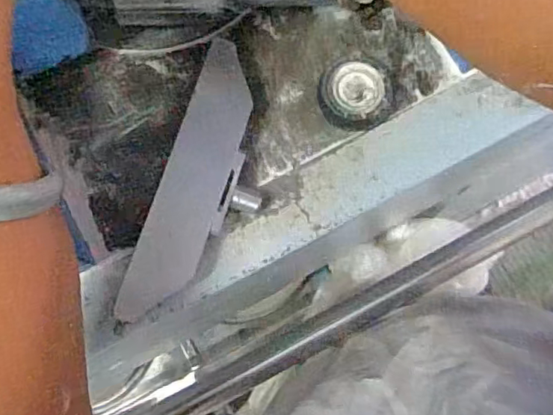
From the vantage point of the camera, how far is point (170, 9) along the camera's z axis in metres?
0.365

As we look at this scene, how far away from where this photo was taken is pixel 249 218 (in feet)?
1.211

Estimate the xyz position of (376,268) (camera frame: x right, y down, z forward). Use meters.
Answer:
(0.098, 0.060, 0.536)

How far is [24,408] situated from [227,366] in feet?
0.687

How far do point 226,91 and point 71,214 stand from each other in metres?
0.134

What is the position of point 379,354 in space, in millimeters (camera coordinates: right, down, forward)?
(66, 95, 349)

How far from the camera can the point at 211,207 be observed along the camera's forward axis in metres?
0.350

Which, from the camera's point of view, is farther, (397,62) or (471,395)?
(397,62)

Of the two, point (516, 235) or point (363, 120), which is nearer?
point (363, 120)

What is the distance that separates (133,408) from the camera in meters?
0.388

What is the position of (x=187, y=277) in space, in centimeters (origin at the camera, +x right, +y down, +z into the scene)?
(-5.6, 4.4, 34.3)

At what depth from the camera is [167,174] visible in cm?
34.7

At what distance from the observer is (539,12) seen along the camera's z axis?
9.94 inches

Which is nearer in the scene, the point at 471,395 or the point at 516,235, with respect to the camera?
the point at 471,395

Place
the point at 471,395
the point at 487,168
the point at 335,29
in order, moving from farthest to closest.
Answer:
the point at 487,168 > the point at 335,29 > the point at 471,395

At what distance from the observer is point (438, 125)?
1.261 feet

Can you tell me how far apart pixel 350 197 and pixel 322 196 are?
1.9 cm

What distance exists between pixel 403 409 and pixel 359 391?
30 millimetres

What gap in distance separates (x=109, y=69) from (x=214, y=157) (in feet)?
0.367

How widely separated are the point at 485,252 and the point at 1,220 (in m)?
0.358

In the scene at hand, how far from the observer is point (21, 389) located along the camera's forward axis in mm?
234

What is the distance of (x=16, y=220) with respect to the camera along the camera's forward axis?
0.766ft

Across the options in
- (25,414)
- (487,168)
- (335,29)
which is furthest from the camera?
(487,168)
